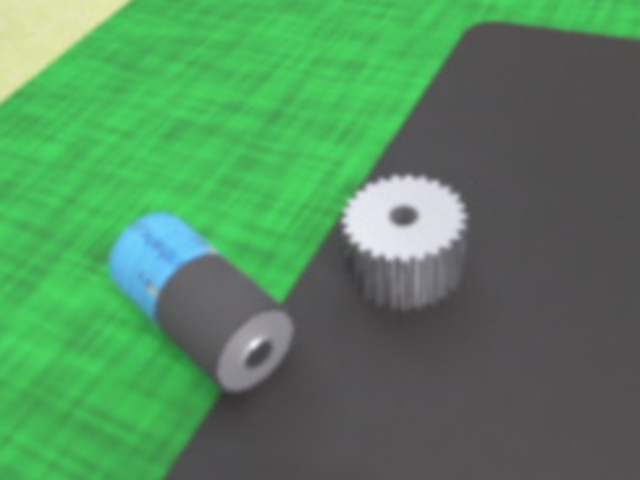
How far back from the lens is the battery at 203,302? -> 0.168 m.
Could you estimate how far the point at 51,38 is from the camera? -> 2.012 m.
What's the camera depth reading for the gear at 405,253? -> 0.179 m.
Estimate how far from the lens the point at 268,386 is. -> 0.179 m.
